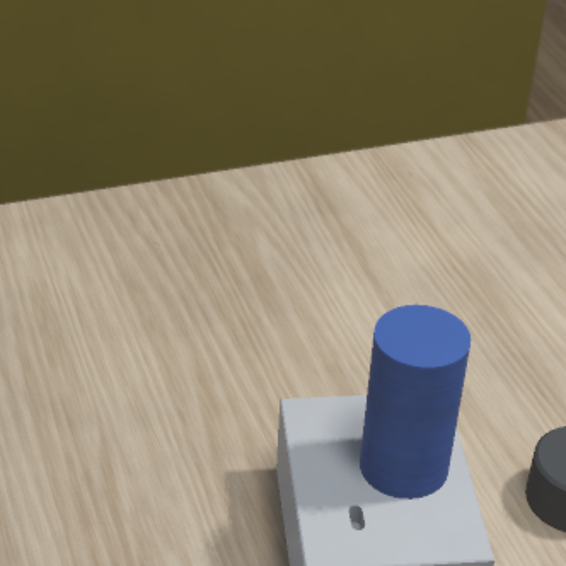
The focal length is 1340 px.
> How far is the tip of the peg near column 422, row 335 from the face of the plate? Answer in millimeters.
52 mm
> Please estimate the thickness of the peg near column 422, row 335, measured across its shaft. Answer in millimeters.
27 mm
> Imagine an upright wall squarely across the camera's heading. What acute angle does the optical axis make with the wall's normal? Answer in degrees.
38°
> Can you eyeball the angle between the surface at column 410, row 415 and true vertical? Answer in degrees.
0°
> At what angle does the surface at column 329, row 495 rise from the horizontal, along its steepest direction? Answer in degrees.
0°
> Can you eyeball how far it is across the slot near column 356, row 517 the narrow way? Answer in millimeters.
4 mm
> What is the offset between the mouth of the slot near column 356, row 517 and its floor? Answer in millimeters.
7 mm
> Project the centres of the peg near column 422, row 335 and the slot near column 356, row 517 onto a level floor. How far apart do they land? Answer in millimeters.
26 mm
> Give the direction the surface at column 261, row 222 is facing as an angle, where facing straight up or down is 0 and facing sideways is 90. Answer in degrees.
0°
